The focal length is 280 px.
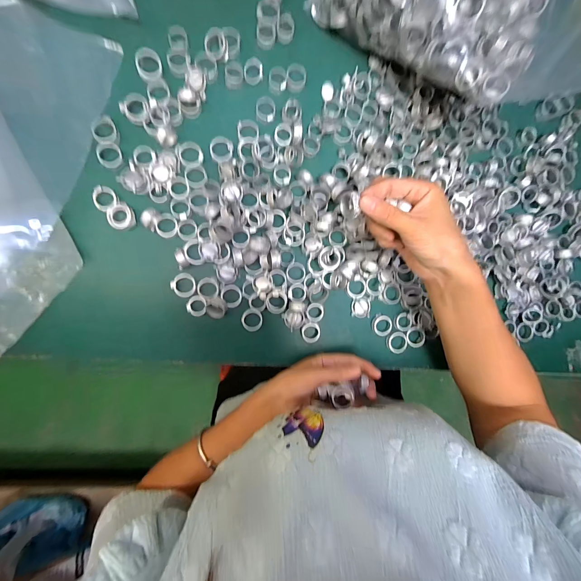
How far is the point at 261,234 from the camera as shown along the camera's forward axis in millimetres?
358

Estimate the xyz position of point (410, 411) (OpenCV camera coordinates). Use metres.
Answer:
(0.112, 0.113, 0.261)

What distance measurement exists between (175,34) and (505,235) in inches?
19.37

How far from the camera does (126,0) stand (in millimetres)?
298

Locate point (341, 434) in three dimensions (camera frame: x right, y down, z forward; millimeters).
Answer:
(42, 118, 227)

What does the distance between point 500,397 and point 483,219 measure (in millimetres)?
231

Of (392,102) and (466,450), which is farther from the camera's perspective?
(392,102)

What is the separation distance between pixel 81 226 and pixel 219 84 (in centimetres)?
23.5

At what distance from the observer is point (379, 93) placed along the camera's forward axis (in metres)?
0.37

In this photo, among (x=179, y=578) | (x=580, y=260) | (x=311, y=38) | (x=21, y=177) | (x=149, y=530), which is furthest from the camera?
(x=580, y=260)

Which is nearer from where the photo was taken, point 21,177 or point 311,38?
point 21,177

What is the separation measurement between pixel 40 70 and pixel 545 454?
65.5 cm

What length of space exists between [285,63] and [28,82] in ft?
0.96

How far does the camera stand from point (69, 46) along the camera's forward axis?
0.32 metres

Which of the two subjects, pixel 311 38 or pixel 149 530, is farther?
pixel 311 38

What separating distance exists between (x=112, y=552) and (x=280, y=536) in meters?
0.12

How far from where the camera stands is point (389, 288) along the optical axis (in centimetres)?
38.2

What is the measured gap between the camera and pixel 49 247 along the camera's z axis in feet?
0.96

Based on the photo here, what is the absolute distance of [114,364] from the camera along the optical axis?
352mm

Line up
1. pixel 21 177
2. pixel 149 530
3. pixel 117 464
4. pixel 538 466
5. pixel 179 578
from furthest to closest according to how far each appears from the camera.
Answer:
pixel 117 464 > pixel 21 177 > pixel 538 466 > pixel 149 530 > pixel 179 578

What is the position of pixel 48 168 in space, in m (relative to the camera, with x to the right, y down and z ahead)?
(-0.277, -0.139, 0.318)

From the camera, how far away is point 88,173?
12.38 inches

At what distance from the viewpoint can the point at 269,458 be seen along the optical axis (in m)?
0.22
